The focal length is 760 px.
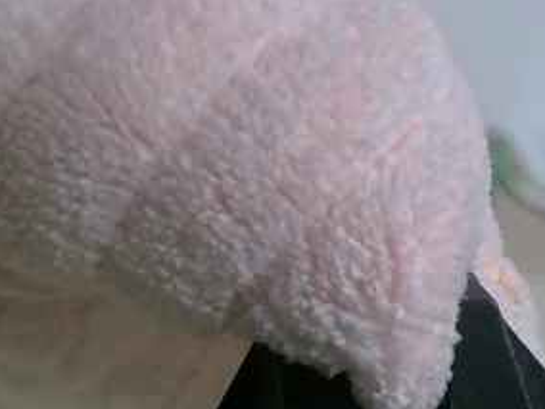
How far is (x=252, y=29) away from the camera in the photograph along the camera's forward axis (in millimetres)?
67

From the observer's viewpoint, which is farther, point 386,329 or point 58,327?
point 58,327

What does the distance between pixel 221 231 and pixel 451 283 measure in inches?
0.83

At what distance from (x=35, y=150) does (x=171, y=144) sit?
1.2 cm

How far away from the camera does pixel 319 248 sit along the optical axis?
6.1cm

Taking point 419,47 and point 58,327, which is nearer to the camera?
point 419,47

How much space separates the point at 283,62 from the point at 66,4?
0.019 metres

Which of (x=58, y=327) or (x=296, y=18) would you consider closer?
(x=296, y=18)

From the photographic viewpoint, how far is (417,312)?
0.062 metres

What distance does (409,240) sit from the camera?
0.063 meters

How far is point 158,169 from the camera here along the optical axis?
62 millimetres

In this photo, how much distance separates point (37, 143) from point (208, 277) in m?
0.018

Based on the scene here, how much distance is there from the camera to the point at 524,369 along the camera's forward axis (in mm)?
65

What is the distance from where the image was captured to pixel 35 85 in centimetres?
6.4

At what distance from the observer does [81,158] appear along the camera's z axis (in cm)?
6.3

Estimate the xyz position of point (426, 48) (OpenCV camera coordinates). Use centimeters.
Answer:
(1.5, -1.5, 7.3)

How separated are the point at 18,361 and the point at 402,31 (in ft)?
0.238

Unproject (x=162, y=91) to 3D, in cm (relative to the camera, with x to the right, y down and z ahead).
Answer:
(-0.9, -0.9, 6.3)

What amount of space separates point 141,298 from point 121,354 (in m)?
0.042

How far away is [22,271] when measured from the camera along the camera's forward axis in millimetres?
71

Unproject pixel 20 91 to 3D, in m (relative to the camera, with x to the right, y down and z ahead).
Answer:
(-0.021, -0.010, 0.064)
